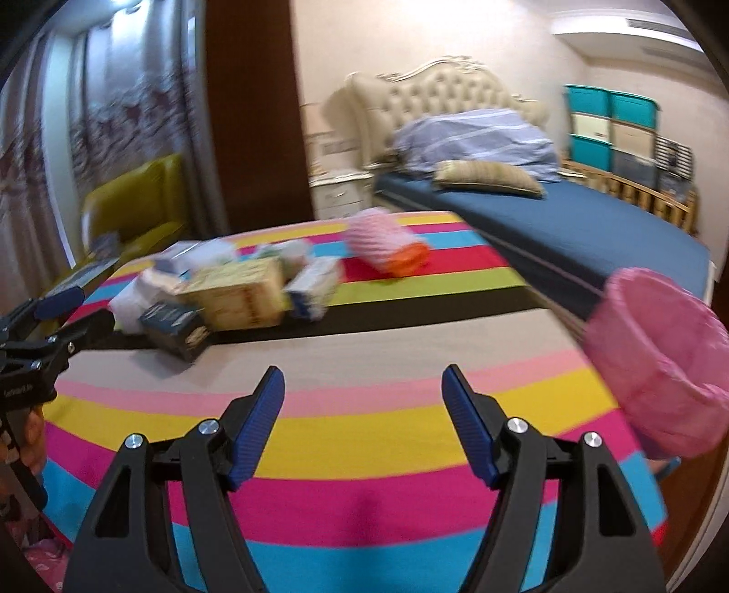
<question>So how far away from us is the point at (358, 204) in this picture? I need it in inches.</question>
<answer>About 66.8 inches.</answer>
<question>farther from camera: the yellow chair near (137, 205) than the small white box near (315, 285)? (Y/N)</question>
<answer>Y.</answer>
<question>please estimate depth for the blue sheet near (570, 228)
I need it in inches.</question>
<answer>About 30.5 inches.</answer>
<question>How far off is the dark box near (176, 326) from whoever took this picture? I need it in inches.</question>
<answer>About 8.3 inches.</answer>
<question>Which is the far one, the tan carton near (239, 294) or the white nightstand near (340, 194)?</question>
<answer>The white nightstand.</answer>
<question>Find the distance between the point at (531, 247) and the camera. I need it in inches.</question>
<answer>About 30.3 inches.</answer>
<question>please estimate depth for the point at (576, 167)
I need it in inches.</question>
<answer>About 89.2 inches.</answer>
